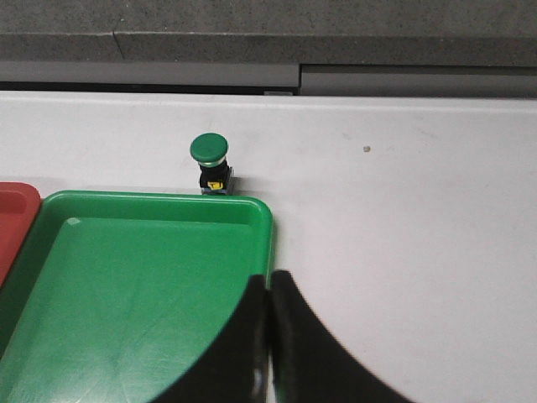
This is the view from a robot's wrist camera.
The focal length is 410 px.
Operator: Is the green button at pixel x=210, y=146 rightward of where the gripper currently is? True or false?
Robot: False
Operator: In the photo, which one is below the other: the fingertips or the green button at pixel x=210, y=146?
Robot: The fingertips appear below the green button at pixel x=210, y=146 in the photo.
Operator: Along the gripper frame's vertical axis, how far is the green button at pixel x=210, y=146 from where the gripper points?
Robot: The gripper should go 3.0 centimetres down.
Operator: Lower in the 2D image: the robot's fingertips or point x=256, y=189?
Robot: The robot's fingertips are lower in the 2D image.
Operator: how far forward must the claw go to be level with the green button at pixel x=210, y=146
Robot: Around 30.0 centimetres to go.
